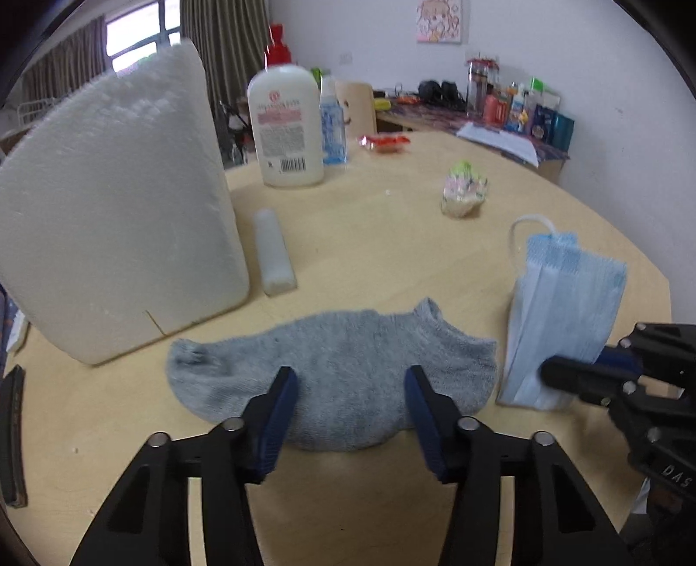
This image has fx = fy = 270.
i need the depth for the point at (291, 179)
About 28.1 centimeters from the camera.

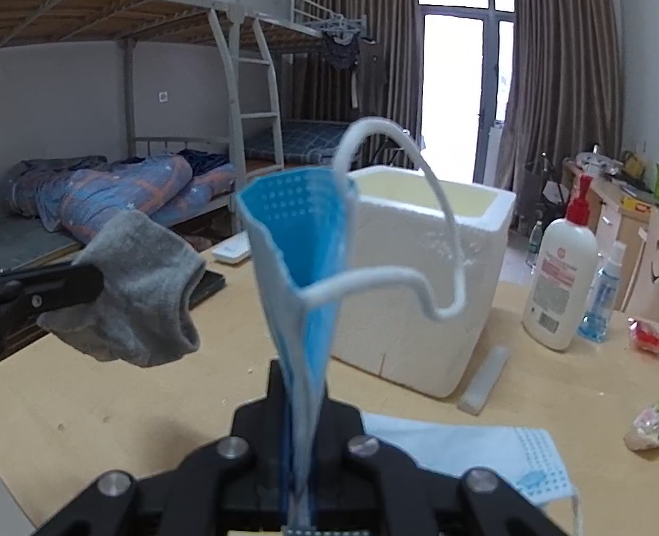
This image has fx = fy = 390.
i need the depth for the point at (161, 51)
About 233.0 centimeters from the camera.

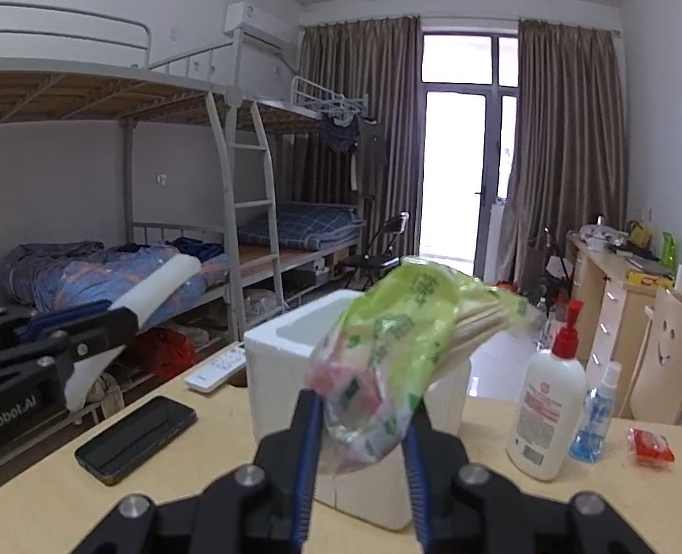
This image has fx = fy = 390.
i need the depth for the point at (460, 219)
About 363.2 centimeters from the camera.

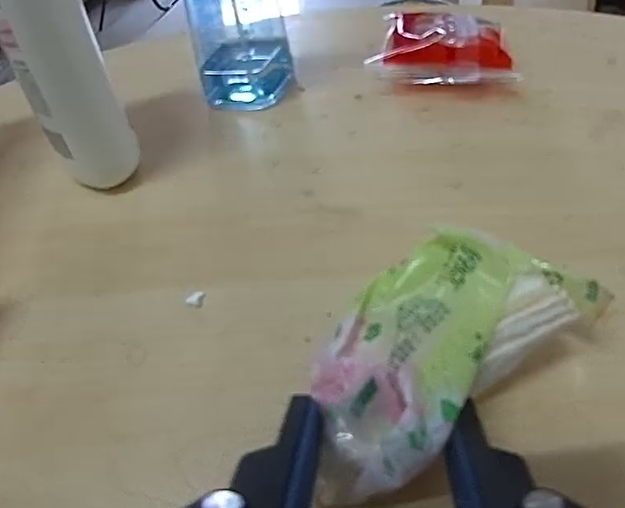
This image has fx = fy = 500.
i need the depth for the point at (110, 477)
About 13.2 centimeters from the camera.

